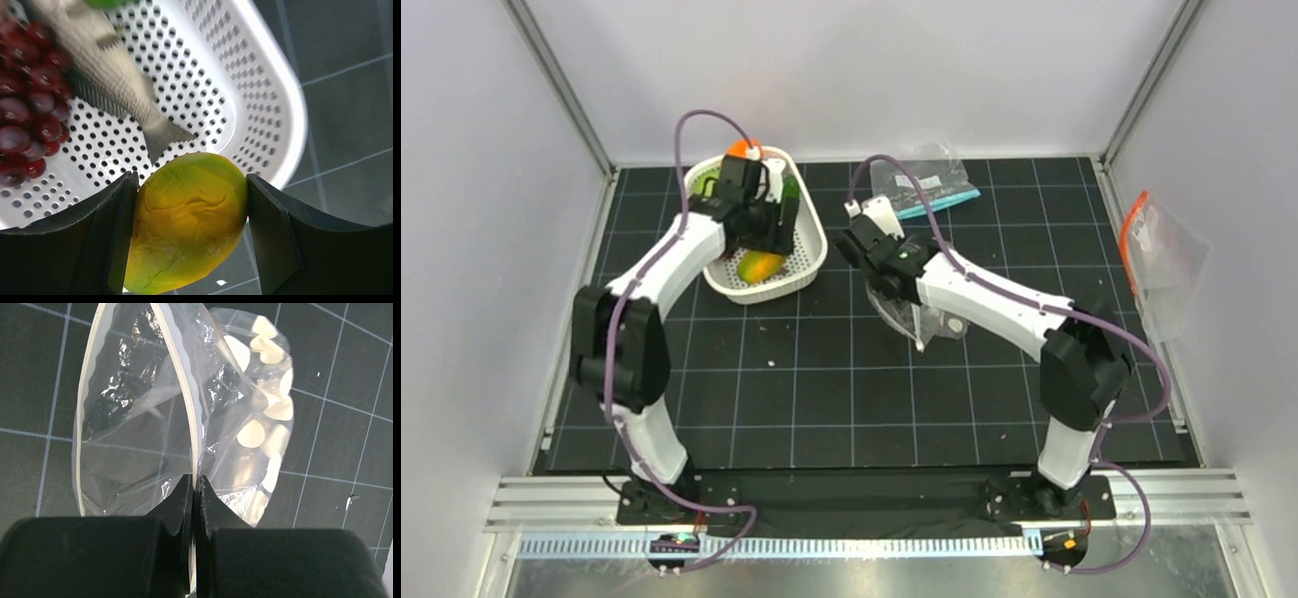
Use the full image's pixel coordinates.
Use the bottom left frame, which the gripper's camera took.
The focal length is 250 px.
(1) Tell me the distance from the viewpoint to the floppy zip-top bag at <133, 425>. A rough figure will do.
Solution: Approximately 11 inches.
(2) Let me know the depth of the surface at <306, 494>. A rough figure will do.
Solution: Approximately 14 inches.
(3) Report the point-to-point distance between the surface at <106, 322> and the floppy zip-top bag at <133, 425>. A rough figure will do.
Solution: Approximately 4 inches.
(4) Need the closer of the surface at <172, 499> and the surface at <276, 511> to the camera.
Solution: The surface at <172, 499>.
(5) Check whether the distance from the camera to the surface at <100, 457> exceeds 6 inches. True or false?
Solution: True.
(6) i need the depth for the surface at <74, 359>
A rough figure will do.
Solution: Approximately 9 inches.
